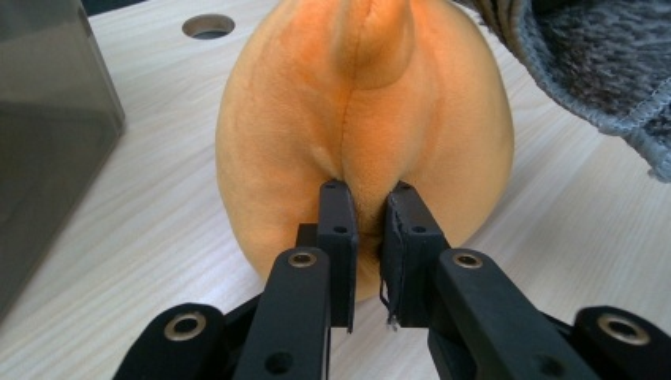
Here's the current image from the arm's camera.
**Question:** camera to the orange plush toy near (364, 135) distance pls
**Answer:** The orange plush toy near (364, 135) sits about 8.7cm away.

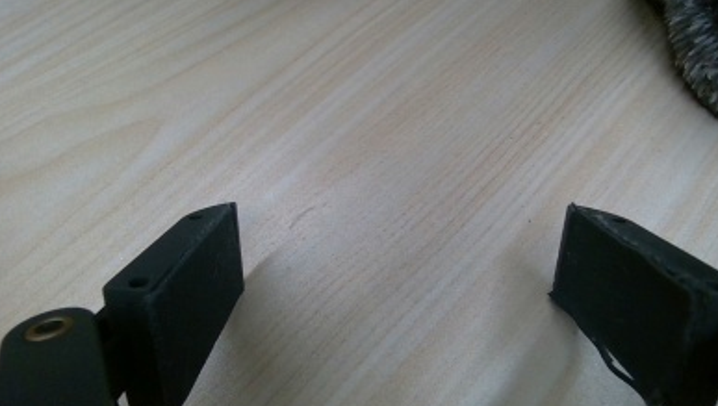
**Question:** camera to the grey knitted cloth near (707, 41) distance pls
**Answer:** The grey knitted cloth near (707, 41) sits about 12.5cm away.

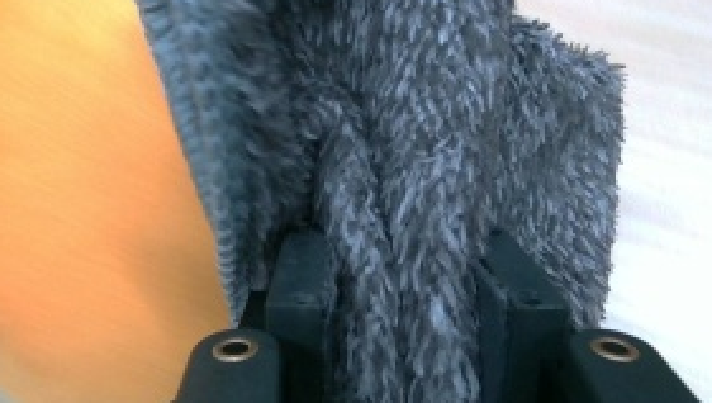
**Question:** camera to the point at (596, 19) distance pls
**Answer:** The point at (596, 19) sits about 25.3cm away.

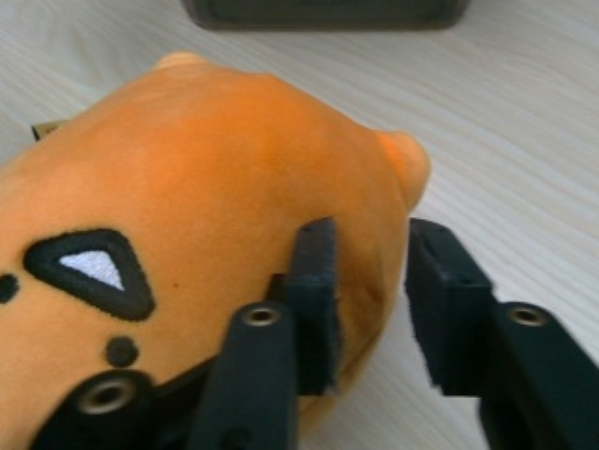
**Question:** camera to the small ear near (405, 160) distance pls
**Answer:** The small ear near (405, 160) sits about 13.1cm away.

